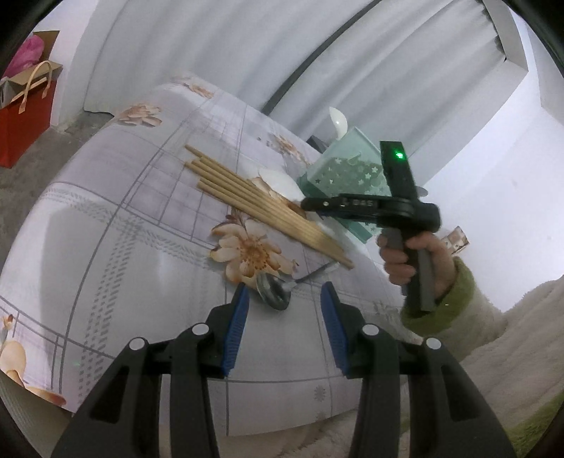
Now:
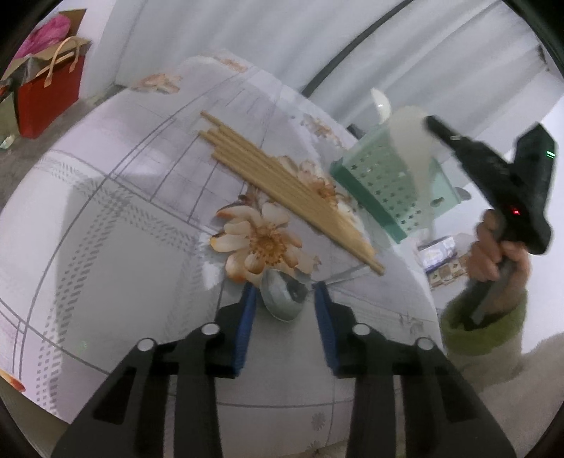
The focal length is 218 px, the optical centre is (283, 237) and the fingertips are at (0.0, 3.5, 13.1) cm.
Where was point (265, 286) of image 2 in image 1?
[258, 283]
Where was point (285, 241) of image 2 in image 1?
[267, 249]
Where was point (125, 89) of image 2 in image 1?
[111, 120]
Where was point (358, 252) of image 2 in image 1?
[328, 253]
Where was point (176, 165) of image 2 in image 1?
[172, 193]
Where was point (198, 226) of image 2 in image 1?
[199, 243]
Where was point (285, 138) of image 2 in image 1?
[255, 160]
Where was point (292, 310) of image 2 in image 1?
[282, 303]
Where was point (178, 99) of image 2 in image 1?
[162, 132]
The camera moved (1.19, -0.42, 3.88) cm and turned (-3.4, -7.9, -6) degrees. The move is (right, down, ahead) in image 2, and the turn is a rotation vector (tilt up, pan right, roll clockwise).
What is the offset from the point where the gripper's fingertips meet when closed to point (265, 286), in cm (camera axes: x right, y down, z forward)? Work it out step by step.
Same point in image 1: (258, 283)
Lens distortion: small
With the camera's turn undone = (258, 283) rotated by (3.4, 7.9, 6) degrees = (284, 268)
Parallax in x = 284 - 265 = 19 px
Pixels from centre = 284 - 283 = 1 px
Depth = (focal length * move right - pixels from centre * move ahead) / parallax = (218 * 1.19 - 1 * 3.88) / 19 = (259.42 - 3.88) / 19 = 255.54 / 19 = 13.4 cm
Right of the camera = (x - centre x) * depth / focal length = (265 - 283) * 13.4 / 218 = -1.1 cm
Down from the camera = (y - centre y) * depth / focal length = (286 - 237) * 13.4 / 218 = 3.0 cm
Offset = (right, down, depth) - fingertips = (-1.1, 3.0, 13.4) - (0.0, 3.5, 13.1) = (-1.1, -0.5, 0.3) cm
Is that point where the fingertips would close? yes
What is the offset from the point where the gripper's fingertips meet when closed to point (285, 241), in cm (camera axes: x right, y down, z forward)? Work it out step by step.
Same point in image 1: (267, 249)
Lens distortion: small
With the camera's turn undone = (267, 249) rotated by (3.4, 7.9, 6) degrees = (297, 236)
Parallax in x = 297 - 285 = 12 px
Pixels from centre = 297 - 283 = 14 px
Depth = (focal length * move right - pixels from centre * move ahead) / parallax = (218 * 1.19 - 14 * 3.88) / 12 = (259.42 - 54.32) / 12 = 205.1 / 12 = 17.1 cm
Right of the camera = (x - centre x) * depth / focal length = (285 - 283) * 17.1 / 218 = 0.2 cm
Down from the camera = (y - centre y) * depth / focal length = (241 - 237) * 17.1 / 218 = 0.3 cm
Offset = (right, down, depth) - fingertips = (0.2, 0.3, 17.1) - (0.0, 3.5, 13.1) = (0.2, -3.2, 4.0) cm
Is that point where the fingertips would close? no
